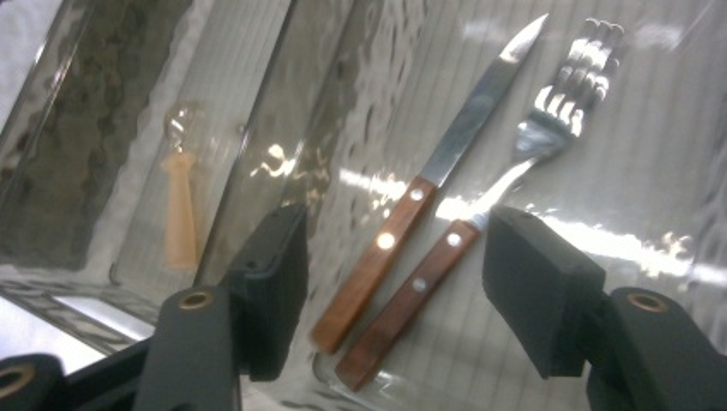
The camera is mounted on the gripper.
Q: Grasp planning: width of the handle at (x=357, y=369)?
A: Approx. 0.013 meters.
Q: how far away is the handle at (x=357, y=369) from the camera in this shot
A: Approx. 0.182 meters.
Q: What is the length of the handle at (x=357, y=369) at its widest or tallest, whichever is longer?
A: Approx. 0.099 meters.
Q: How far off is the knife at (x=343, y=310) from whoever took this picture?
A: Approx. 0.188 meters.
